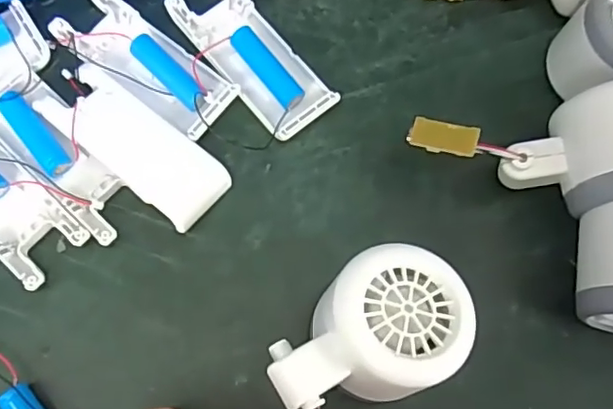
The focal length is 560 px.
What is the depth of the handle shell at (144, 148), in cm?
28.9
